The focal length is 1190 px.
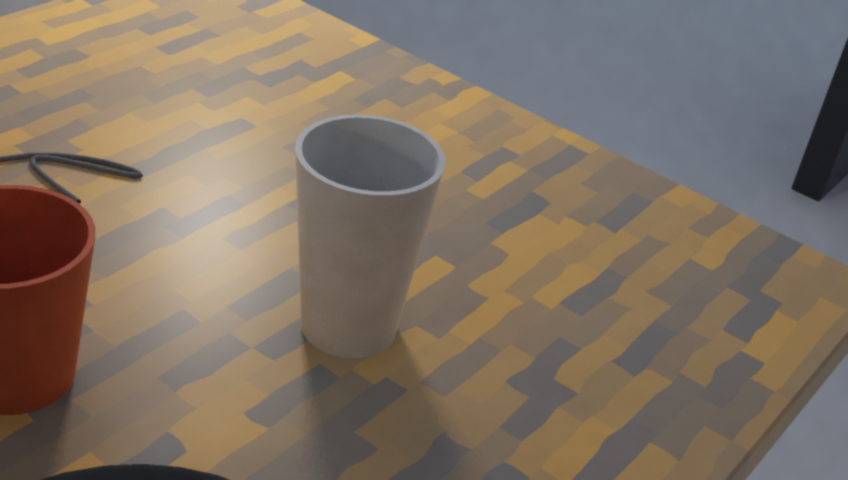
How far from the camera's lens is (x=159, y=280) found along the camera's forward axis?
2.106ft

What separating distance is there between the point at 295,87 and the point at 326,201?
302mm

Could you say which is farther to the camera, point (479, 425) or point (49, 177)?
point (49, 177)

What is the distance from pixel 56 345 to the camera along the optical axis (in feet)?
1.75

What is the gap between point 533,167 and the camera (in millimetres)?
791

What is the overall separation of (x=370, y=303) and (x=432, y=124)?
0.26 metres

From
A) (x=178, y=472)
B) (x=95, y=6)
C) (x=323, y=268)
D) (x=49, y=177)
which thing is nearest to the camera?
(x=178, y=472)

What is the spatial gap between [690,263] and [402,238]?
235 mm

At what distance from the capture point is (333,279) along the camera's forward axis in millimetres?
578

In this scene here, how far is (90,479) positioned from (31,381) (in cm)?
6.6

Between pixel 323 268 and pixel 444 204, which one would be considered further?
pixel 444 204

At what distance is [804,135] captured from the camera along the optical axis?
239.1 cm

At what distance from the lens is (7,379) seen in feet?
1.74

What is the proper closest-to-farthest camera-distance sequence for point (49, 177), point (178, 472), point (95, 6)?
point (178, 472), point (49, 177), point (95, 6)

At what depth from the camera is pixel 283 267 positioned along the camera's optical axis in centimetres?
66.6

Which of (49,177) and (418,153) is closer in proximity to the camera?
(418,153)

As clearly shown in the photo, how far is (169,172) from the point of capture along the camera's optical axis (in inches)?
28.65

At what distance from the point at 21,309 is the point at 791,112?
219.4 cm

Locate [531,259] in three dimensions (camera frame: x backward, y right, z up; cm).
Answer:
(-70.5, 6.4, -1.2)

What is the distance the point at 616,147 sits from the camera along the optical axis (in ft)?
7.38

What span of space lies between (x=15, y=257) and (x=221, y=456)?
138 millimetres

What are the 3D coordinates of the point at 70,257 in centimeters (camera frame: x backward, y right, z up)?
(-55.7, -16.6, -0.8)

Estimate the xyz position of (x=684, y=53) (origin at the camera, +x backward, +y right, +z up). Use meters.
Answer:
(-2.632, 0.577, 0.413)
